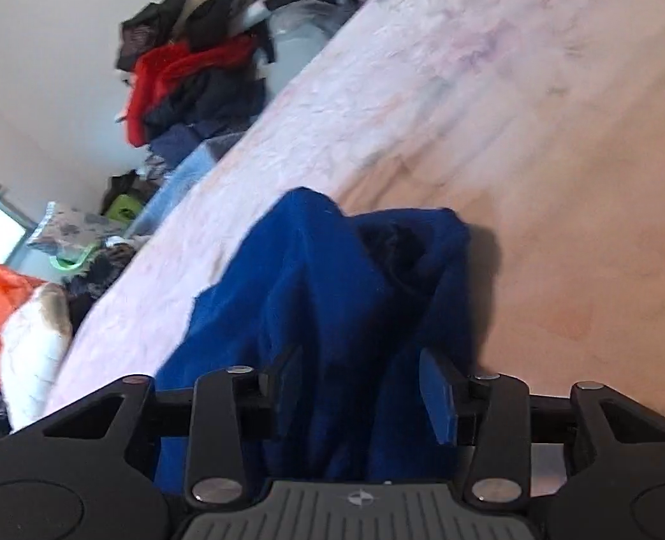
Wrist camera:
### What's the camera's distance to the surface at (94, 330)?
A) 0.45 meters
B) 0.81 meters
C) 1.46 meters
B) 0.81 meters

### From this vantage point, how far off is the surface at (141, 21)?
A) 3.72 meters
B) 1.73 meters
B) 1.73 meters

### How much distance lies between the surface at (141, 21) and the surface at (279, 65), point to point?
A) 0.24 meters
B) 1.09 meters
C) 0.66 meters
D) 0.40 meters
C) 0.66 meters

